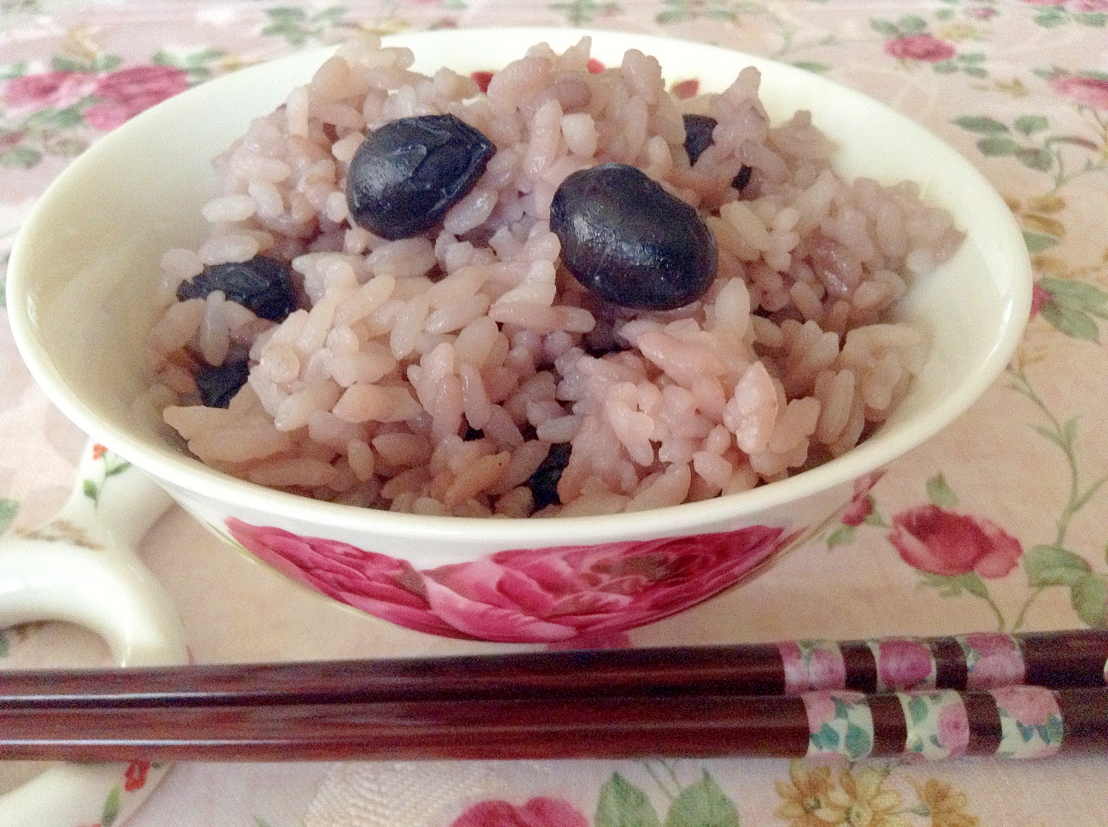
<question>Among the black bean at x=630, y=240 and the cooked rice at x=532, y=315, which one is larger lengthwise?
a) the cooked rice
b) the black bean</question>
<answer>a</answer>
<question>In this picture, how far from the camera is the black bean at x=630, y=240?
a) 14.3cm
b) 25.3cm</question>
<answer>a</answer>
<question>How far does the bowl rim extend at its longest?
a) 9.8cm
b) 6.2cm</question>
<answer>a</answer>
